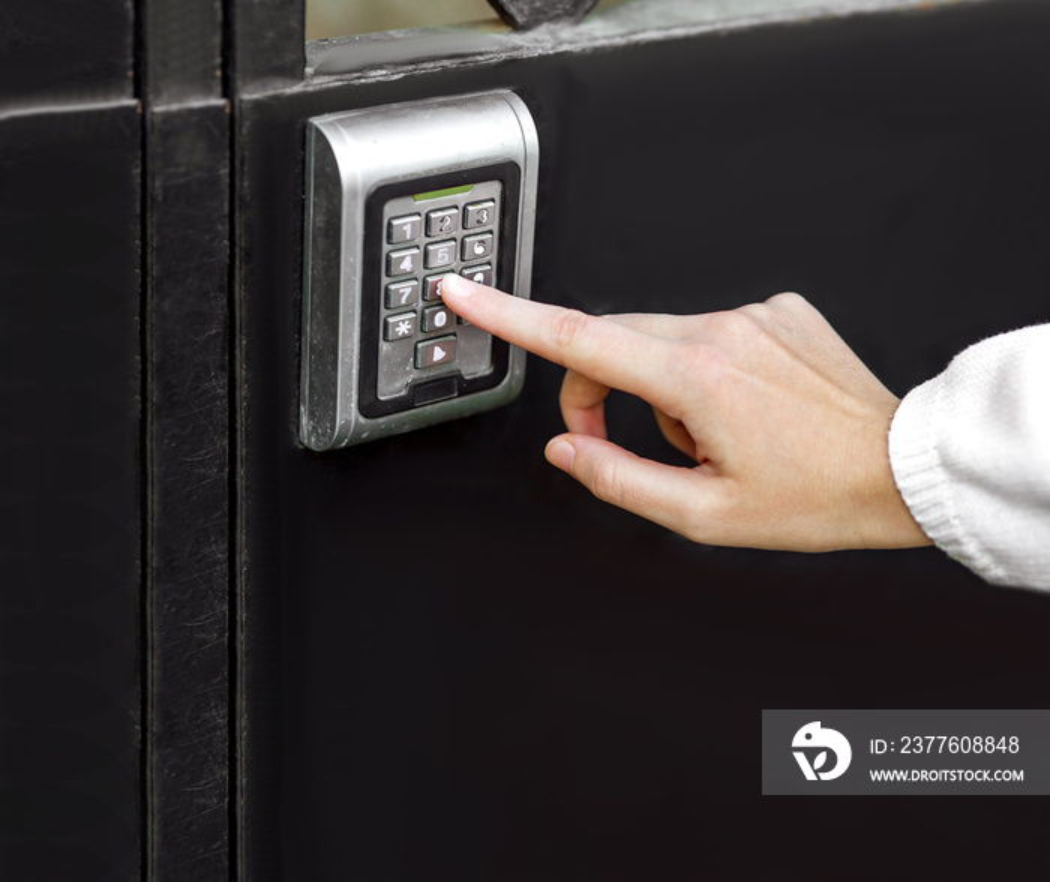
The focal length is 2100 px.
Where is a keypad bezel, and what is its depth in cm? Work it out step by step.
Location: (380, 279)
Endpoints: (386, 414), (470, 168)
Size in pixels = sqrt((470 - 386)^2 + (414 - 168)^2) = 260 px
Physical size ≈ 8.9 cm
Depth = focal length * physical size / size in pixels = 2100 * 8.9 / 260 = 71.9 cm
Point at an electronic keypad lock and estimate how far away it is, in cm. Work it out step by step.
Location: (402, 257)
Endpoints: (366, 440), (450, 98)
Size in pixels = sqrt((450 - 366)^2 + (440 - 98)^2) = 352 px
Physical size ≈ 12.0 cm
Depth = focal length * physical size / size in pixels = 2100 * 12.0 / 352 = 71.6 cm
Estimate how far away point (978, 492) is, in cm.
75.5
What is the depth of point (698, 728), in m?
0.91
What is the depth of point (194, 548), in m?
0.72
